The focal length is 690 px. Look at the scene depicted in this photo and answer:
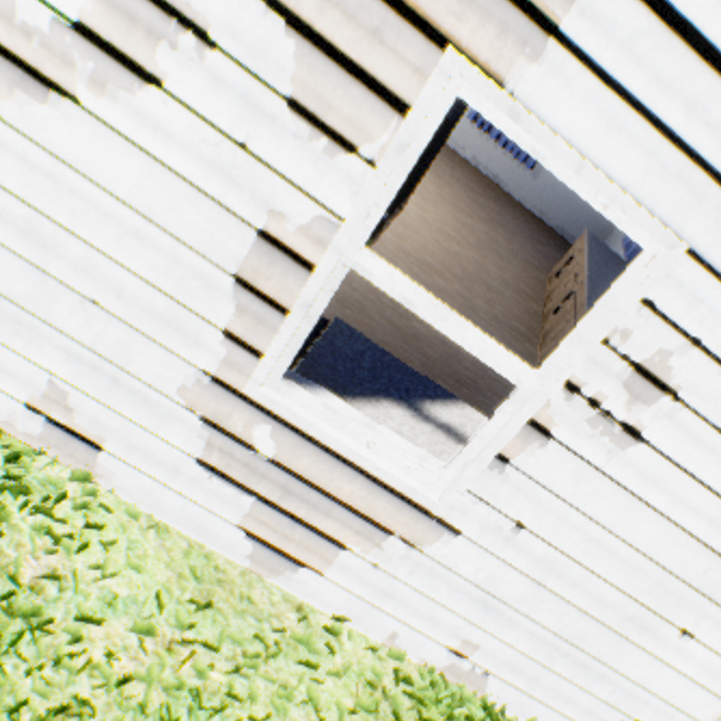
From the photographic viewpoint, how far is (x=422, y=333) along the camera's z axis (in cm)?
663

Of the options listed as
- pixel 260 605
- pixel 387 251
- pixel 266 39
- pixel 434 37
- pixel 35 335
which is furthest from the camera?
pixel 387 251

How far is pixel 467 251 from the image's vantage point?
895cm

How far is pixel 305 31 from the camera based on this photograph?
2457 millimetres

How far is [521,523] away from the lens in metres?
3.06

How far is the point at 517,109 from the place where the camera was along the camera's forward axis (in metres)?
2.34

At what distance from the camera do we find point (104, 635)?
3.07 metres

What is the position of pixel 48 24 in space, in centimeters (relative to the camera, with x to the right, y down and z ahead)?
(-98, -108, 270)

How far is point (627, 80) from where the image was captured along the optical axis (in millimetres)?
2214

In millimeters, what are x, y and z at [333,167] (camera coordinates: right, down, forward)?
(-63, -660, 2617)

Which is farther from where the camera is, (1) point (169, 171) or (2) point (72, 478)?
(2) point (72, 478)

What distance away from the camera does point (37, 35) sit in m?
2.73

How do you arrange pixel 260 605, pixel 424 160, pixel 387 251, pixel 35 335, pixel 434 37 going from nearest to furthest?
1. pixel 434 37
2. pixel 424 160
3. pixel 35 335
4. pixel 260 605
5. pixel 387 251

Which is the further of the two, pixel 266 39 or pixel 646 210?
pixel 266 39

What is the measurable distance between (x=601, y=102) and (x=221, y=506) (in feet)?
8.06

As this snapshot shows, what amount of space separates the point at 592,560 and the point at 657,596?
0.39 metres

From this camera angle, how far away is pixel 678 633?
10.2 feet

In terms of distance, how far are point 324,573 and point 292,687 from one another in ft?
1.86

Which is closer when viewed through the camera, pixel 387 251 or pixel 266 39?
pixel 266 39

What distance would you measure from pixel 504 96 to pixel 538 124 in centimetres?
14

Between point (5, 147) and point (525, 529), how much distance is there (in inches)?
100

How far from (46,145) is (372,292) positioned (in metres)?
4.01

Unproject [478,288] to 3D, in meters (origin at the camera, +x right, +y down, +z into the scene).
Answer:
(1.45, -0.82, 8.24)
